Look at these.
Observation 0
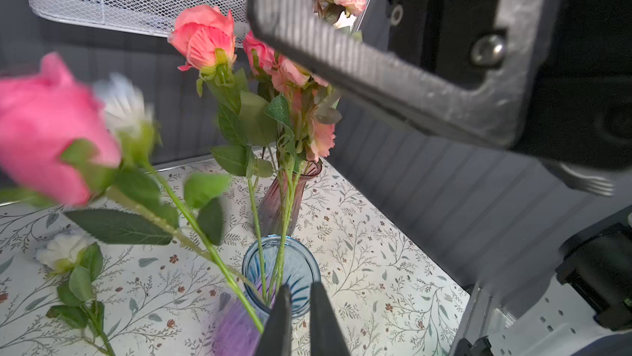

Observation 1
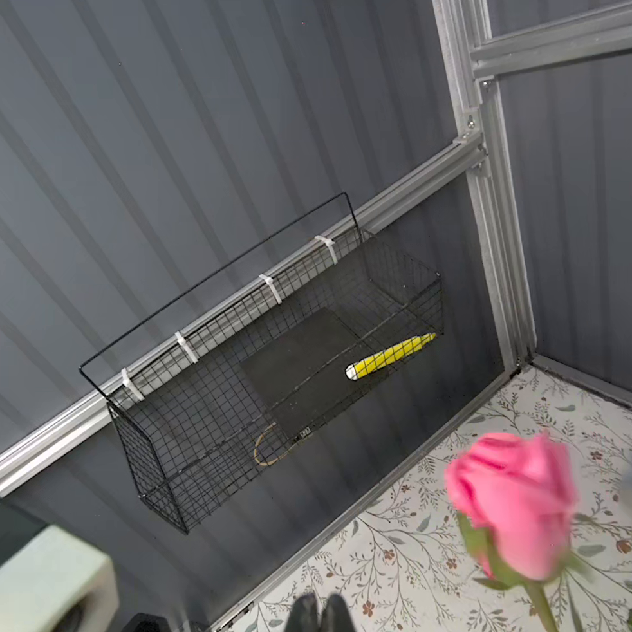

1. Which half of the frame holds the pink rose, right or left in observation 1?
right
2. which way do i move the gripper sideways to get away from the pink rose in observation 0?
right
